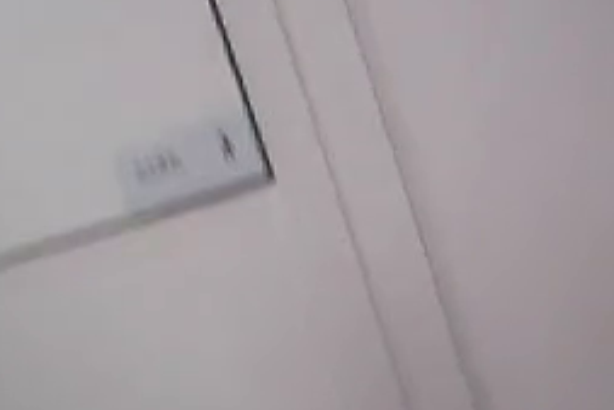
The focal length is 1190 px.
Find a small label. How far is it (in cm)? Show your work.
Location: (209, 158)
Opposite edges: (121, 188), (255, 146)
Apparent size = sqrt((255 - 121)^2 + (188 - 146)^2) = 140 px
True size: about 12.3 cm
Distance = focal length * true size / apparent size = 1190 * 12.3 / 140 = 104.5 cm
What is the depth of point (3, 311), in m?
1.079
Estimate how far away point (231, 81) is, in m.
1.000
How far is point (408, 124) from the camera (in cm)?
99.8
